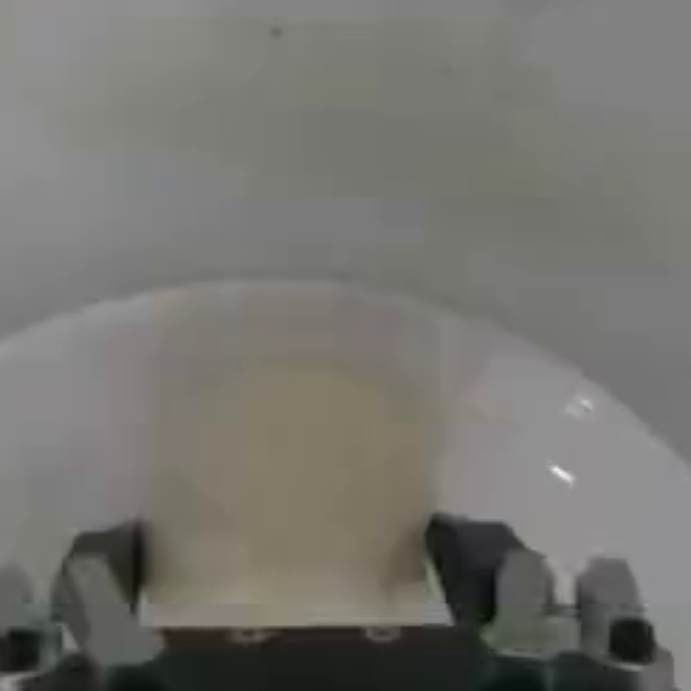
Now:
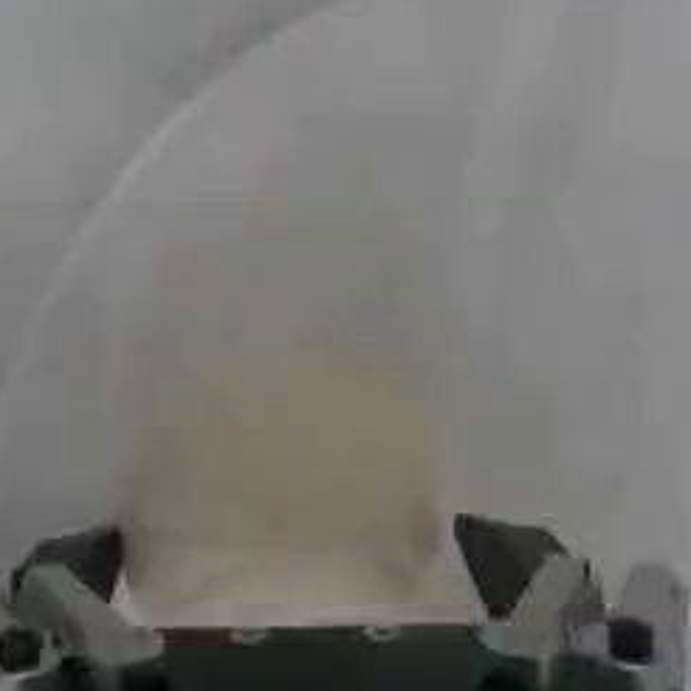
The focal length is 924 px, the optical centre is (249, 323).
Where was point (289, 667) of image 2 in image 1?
on the gripper
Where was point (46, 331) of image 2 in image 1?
out of view
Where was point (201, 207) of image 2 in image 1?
out of view
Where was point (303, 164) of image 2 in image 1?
out of view
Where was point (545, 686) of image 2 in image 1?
on the gripper
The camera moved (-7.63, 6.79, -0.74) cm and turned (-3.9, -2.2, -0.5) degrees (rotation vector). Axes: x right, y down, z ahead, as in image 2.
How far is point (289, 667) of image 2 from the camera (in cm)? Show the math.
Same point in image 1: it moves with the camera, so can't triangulate
Depth by eye ≈ 12.7 cm
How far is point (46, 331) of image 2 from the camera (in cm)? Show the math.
Same point in image 1: out of view, so can't triangulate
Depth by eye ≈ 21.2 cm
